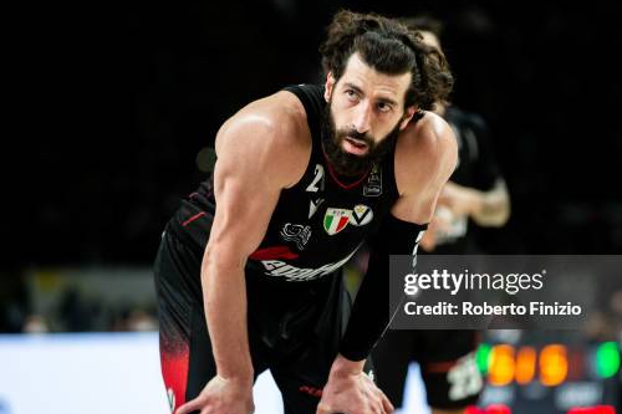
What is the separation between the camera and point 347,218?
578 cm

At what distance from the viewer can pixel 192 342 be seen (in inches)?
240

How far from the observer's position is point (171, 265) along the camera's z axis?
21.2 ft

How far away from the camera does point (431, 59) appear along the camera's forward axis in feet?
18.7

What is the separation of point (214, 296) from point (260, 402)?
716 cm

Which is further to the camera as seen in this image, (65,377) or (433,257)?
(65,377)

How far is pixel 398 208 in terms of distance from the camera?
19.6 ft

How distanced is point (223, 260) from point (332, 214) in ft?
1.41

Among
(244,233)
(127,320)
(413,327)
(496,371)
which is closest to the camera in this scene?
(244,233)

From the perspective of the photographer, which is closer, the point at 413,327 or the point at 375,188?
the point at 375,188

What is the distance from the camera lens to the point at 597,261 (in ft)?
62.4

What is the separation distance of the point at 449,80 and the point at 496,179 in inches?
144

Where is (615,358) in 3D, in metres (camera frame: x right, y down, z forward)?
(1.91, 0.95, 12.98)

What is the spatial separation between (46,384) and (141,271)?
10691 mm

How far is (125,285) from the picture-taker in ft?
75.3

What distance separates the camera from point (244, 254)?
18.0 ft

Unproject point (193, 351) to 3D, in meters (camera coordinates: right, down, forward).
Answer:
(-0.34, 0.42, 6.04)

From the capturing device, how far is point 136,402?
12.6 m

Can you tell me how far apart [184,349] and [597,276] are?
419 inches

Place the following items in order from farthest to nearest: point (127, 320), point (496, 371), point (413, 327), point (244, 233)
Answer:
point (127, 320)
point (496, 371)
point (413, 327)
point (244, 233)

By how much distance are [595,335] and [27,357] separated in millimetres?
3681

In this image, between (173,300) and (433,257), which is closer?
(173,300)

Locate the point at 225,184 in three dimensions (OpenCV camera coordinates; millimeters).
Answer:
(-222, -58, 5396)
